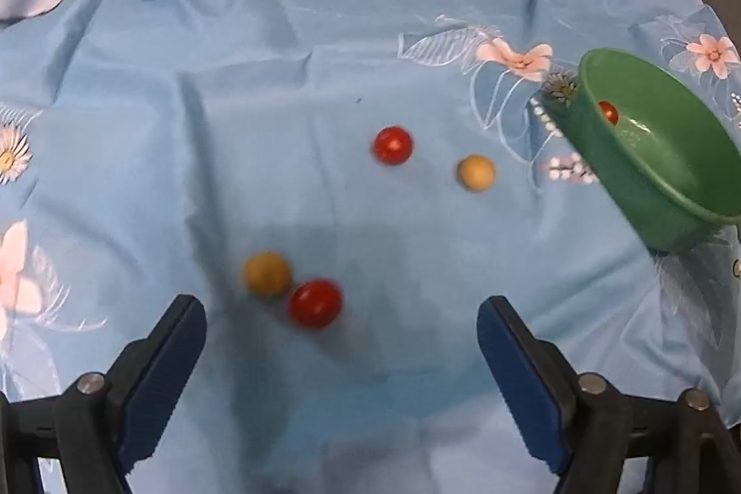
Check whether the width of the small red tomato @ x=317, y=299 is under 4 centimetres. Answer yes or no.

Yes

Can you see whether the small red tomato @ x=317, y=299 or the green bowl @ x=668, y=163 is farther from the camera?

Farther: the green bowl

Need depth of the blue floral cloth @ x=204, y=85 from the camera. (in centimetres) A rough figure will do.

About 29 centimetres.

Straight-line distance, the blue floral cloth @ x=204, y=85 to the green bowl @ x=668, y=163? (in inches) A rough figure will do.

~18 inches

